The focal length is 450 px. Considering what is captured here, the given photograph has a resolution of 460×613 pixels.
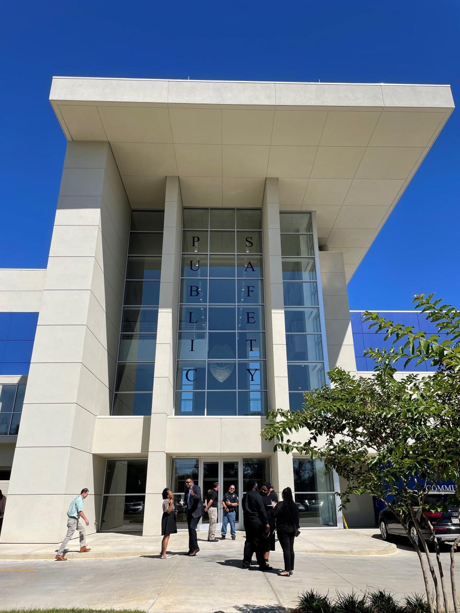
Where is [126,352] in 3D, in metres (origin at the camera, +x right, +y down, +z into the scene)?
(-4.64, 2.04, 20.06)

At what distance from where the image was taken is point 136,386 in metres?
19.4

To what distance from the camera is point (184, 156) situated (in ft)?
63.3

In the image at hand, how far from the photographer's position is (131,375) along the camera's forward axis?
64.5 feet

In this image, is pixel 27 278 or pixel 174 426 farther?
pixel 27 278

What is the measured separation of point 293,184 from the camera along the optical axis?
20.8 meters

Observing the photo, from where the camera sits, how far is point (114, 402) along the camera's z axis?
62.2ft

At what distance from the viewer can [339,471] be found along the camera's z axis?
5270 mm

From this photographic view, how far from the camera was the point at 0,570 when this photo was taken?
9.52 m

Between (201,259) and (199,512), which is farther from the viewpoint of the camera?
(201,259)

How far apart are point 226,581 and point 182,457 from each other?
10024mm

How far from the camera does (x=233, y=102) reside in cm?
1712

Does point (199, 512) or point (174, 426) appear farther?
point (174, 426)

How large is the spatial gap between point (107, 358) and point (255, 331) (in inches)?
257

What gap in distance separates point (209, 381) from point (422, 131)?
13289 mm

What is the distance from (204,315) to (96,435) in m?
6.94

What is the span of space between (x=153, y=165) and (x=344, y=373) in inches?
654

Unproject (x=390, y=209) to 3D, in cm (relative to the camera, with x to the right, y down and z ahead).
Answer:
(797, -483, 2233)

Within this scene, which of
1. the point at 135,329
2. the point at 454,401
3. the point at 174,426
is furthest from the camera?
the point at 135,329

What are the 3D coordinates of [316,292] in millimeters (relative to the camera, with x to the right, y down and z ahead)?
(3948, -627, 20609)

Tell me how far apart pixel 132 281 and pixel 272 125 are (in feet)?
31.0

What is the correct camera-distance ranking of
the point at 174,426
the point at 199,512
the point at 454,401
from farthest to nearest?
the point at 174,426, the point at 199,512, the point at 454,401

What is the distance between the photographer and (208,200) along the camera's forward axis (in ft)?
73.1
